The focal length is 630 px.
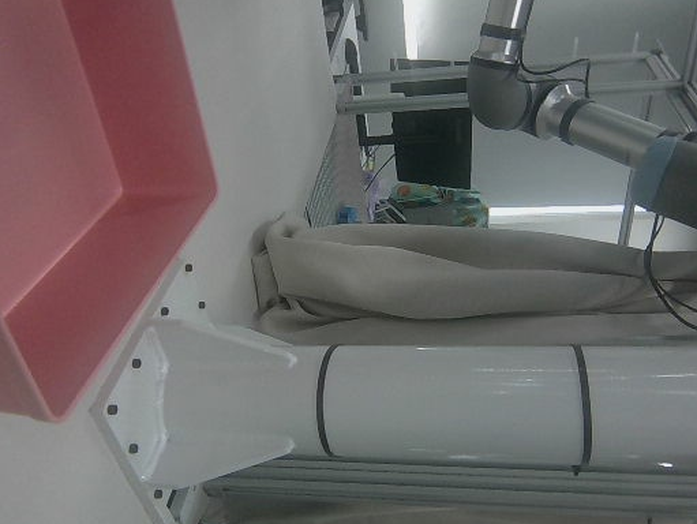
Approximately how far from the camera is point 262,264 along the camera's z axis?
103.6 cm

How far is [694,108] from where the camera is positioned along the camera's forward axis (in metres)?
1.507

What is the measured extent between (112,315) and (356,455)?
319 mm

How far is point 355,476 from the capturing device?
0.804 m

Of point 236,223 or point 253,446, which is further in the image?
point 236,223

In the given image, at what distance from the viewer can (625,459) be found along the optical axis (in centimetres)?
60.6

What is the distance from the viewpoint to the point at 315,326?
105.0cm

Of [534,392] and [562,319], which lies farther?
[562,319]

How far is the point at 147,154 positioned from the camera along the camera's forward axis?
2.016 feet

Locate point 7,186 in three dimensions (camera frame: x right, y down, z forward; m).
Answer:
(-0.259, -0.058, 0.478)

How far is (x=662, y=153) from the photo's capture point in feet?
3.107

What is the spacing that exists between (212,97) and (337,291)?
349mm

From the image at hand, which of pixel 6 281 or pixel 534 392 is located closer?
pixel 6 281

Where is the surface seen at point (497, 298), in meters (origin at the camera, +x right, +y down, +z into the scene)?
(0.237, 0.058, 1.002)

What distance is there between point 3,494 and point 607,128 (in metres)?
1.089

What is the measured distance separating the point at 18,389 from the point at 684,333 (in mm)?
935

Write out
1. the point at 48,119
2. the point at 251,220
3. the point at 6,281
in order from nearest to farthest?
the point at 6,281 → the point at 48,119 → the point at 251,220

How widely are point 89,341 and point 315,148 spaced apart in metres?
1.131

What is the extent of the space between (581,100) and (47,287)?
1.046 metres

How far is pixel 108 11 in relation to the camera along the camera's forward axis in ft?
1.783

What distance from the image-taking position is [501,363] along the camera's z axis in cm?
64.0

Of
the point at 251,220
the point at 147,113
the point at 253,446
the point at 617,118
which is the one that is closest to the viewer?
the point at 147,113

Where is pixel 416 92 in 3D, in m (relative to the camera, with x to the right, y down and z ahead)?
(0.232, -0.578, 2.153)
